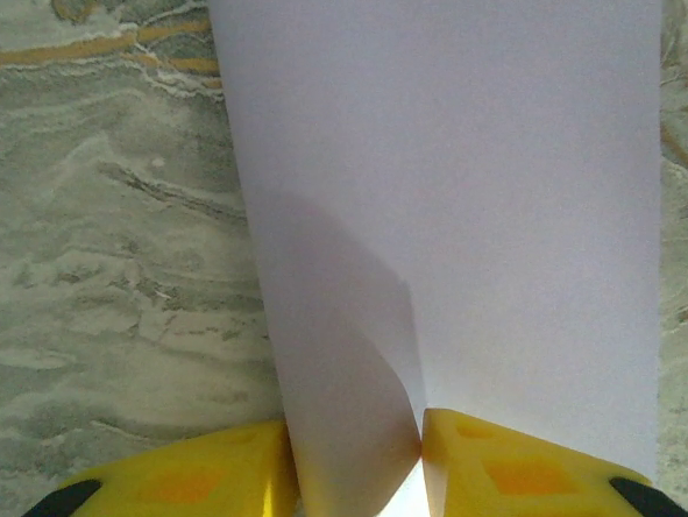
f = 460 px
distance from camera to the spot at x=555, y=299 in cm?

10.0

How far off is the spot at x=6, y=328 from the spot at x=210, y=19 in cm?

6.1

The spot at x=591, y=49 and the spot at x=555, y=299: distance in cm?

5.2

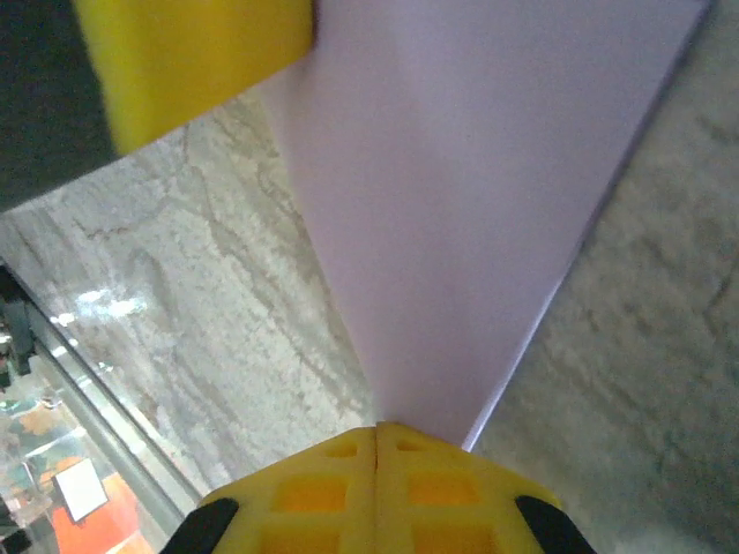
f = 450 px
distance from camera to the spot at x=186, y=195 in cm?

12.1

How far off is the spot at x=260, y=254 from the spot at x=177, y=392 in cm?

8.6

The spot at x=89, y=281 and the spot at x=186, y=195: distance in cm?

9.7

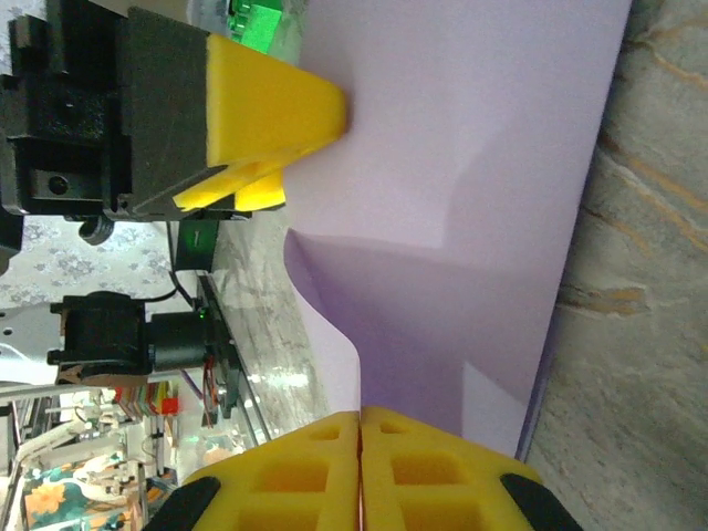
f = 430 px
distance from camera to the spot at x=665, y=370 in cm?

8.2

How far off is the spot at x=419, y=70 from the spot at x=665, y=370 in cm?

10.6

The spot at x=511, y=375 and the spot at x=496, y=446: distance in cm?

2.1

